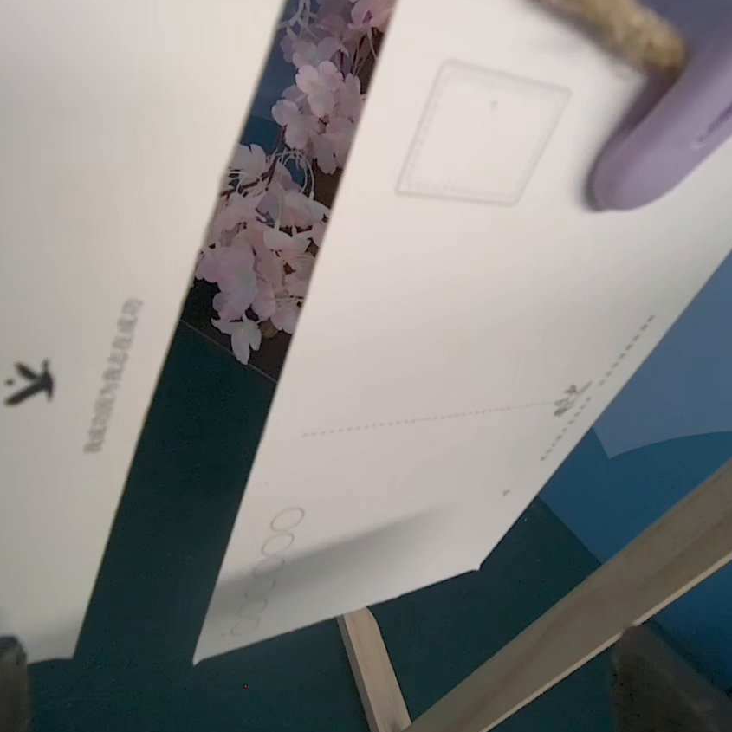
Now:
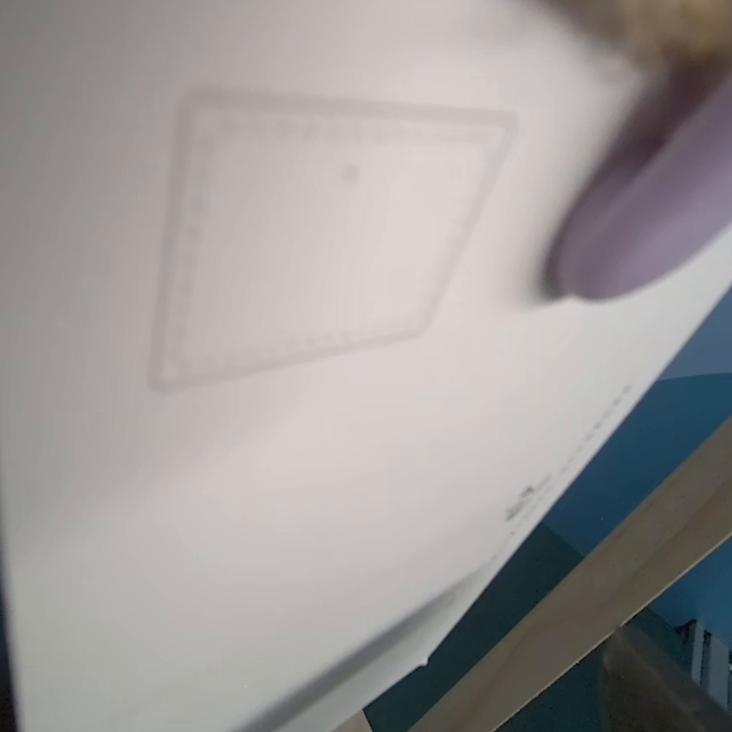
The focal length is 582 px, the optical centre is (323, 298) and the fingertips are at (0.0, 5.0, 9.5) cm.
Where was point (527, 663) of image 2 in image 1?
[558, 643]
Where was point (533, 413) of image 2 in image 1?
[575, 317]
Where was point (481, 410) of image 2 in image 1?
[537, 296]
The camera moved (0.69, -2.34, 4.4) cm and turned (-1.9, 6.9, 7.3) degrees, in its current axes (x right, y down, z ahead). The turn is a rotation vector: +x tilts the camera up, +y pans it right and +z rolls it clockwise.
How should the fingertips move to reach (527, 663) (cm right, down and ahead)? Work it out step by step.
Match in image 1: (558, 643)
Lens distortion: small
Without the rotation = (558, 643) rotated by (1.9, -6.9, -7.3) degrees = (514, 577)
Disparity in y = 577 - 663 = -86 px
Pixels from centre = 577 - 298 = 279 px
Depth = (focal length × move down - pixels from centre × move ahead) / disparity = (582 × (-2.34) - 279 × 4.4) / (-86) = (-1361.88 - 1227.6) / (-86) = -2589.48 / (-86) = 30.1 cm
Right of the camera ≈ 10.6 cm
Down from the camera ≈ 17.6 cm
From the fingertips = (right, down, depth) - fingertips = (10.6, 17.6, 30.1) - (0.0, 5.0, 9.5) = (10.6, 12.6, 20.6) cm
Between the fingers? no
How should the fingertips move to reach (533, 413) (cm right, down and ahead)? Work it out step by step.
Match in image 1: (575, 317)
Lens distortion: small
Without the rotation = (575, 317) rotated by (1.9, -6.9, -7.3) degrees = (495, 271)
Disparity in y = 271 - 413 = -142 px
Pixels from centre = 271 - 298 = -27 px
Depth = (focal length × move down - pixels from centre × move ahead) / disparity = (582 × (-2.34) - (-27) × 4.4) / (-142) = (-1361.88 - (-118.8)) / (-142) = -1243.08 / (-142) = 8.8 cm
Right of the camera = (x - centre x) × depth / focal length = (533 - 323) × 8.8 / 582 = 3.2 cm
Down from the camera = (y - centre y) × depth / focal length = (413 - 298) × 8.8 / 582 = 1.7 cm
From the fingertips = (right, down, depth) - fingertips = (3.2, 1.7, 8.8) - (0.0, 5.0, 9.5) = (3.2, -3.3, -0.7) cm
Between the fingers? no
